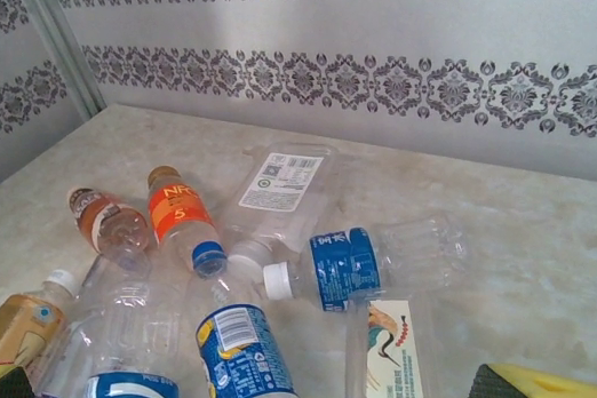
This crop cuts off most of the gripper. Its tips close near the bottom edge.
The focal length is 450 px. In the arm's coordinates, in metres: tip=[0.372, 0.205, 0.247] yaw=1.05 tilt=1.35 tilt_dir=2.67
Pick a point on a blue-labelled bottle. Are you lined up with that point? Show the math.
Blue-labelled bottle: at (240, 363)
Going straight down, the gripper lands: below the image
Error right in the image ≈ -0.045 m
Error up in the image ≈ 0.121 m
Image right, in the arm's axes = (cos(yaw), sin(yaw)) = (cos(1.05), sin(1.05)) = (0.498, 0.867)
Image up, in the arm's axes = (-sin(yaw), cos(yaw)) = (-0.867, 0.498)
Move = error right × image right + error up × image up = -0.045 × (0.498, 0.867) + 0.121 × (-0.867, 0.498) = (-0.127, 0.021) m
Target = tip + move = (0.372, 0.205) + (-0.127, 0.021) = (0.245, 0.226) m
Distance to move = √((-0.127)² + 0.021²) = 0.129 m
Lined up (within 0.02 m)? 0.129 ≥ 0.02, so no
